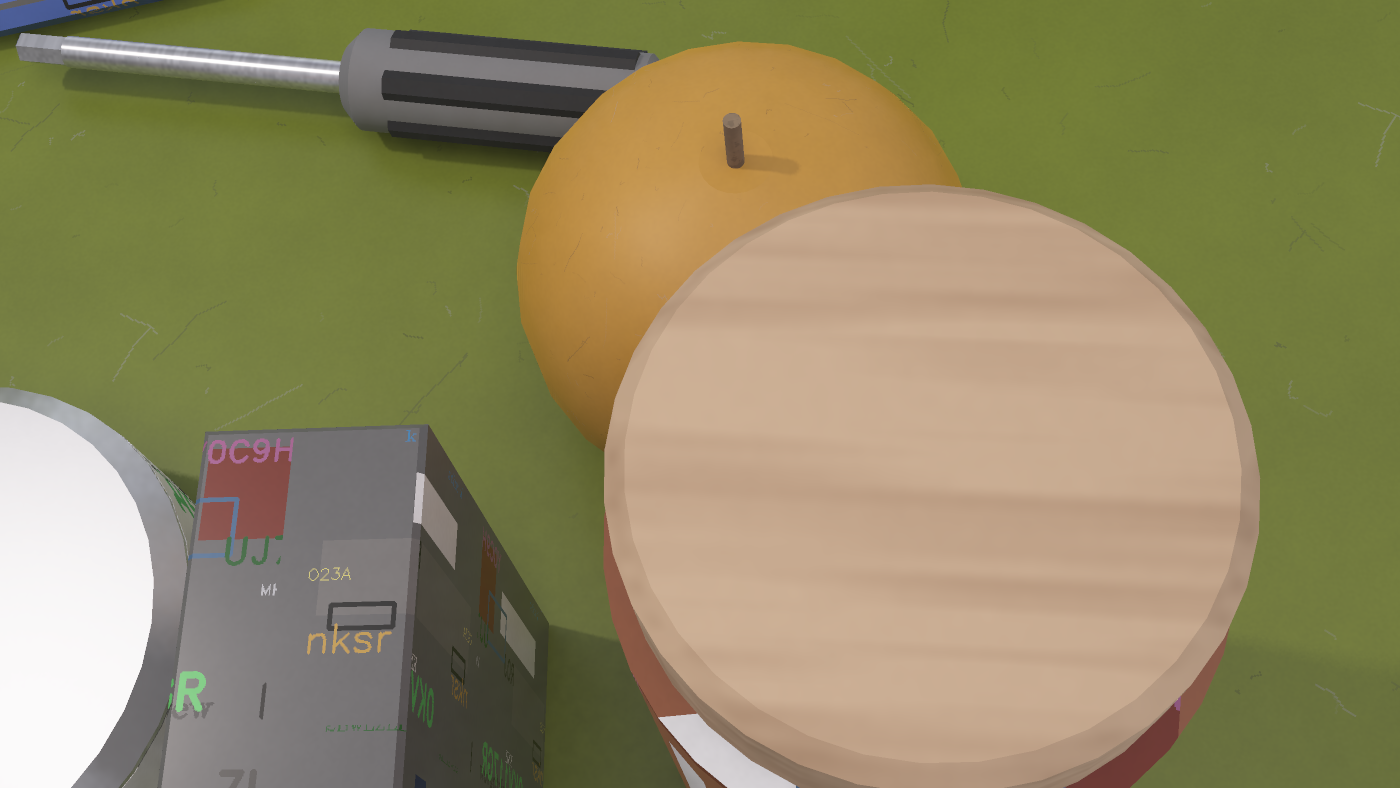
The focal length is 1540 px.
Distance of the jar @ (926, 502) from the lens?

128 millimeters.

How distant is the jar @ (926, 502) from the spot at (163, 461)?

193 millimeters.

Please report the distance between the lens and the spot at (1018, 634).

123 millimeters.

